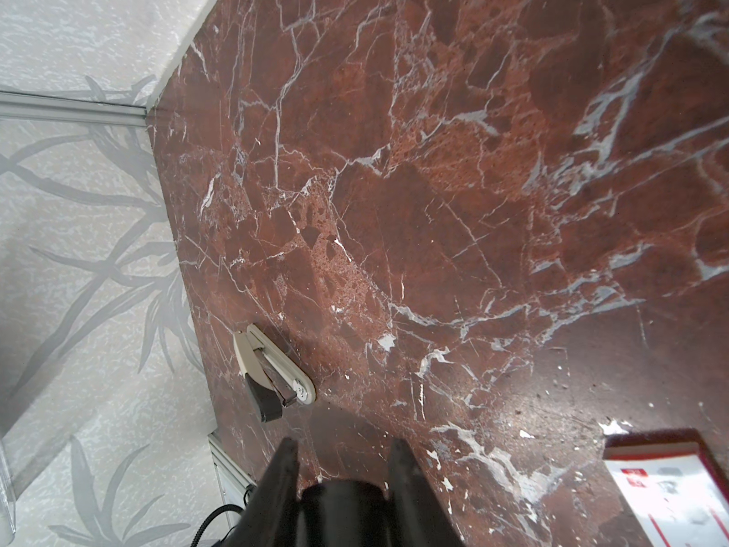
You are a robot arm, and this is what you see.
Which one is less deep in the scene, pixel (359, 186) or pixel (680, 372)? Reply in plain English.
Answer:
Pixel (680, 372) is the nearer one.
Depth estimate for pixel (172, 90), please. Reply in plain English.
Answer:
About 47.8 cm.
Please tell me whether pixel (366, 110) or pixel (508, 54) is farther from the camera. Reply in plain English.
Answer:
Pixel (366, 110).
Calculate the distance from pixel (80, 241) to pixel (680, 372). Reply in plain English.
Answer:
Roughly 84.1 cm.
